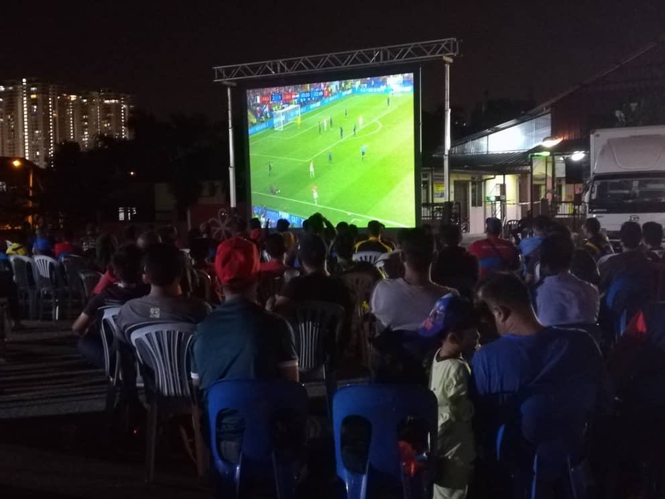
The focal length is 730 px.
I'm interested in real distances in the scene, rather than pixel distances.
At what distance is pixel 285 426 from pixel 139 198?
37557 mm

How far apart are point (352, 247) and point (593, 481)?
372 cm

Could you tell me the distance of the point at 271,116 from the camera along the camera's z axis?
17.3m

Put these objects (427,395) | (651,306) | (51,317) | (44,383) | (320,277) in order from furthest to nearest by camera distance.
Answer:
(51,317)
(44,383)
(320,277)
(651,306)
(427,395)

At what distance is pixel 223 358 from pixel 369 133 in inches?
509

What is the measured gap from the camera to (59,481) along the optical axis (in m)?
4.30

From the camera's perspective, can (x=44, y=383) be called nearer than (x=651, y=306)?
No

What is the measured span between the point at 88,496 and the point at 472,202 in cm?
2810

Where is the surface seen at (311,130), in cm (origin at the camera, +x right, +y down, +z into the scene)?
(-48, -270, 1666)

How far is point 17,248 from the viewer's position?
1088 cm

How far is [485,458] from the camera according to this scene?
10.00 ft

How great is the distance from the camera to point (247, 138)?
58.2 ft

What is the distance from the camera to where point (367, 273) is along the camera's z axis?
257 inches

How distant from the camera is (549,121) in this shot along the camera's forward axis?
1228 inches

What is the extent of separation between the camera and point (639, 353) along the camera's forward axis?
3664 mm

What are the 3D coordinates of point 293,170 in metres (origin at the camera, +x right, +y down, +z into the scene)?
(-0.89, -1.83, 17.03)

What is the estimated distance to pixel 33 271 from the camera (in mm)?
10227

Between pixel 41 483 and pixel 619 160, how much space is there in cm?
1482

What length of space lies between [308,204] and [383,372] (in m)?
12.9

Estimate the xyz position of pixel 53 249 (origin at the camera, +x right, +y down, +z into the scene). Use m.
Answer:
(-4.20, 0.01, 11.07)

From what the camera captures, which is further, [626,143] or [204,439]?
[626,143]

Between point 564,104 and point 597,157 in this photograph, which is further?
point 564,104

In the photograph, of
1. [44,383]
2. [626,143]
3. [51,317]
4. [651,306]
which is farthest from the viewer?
[626,143]
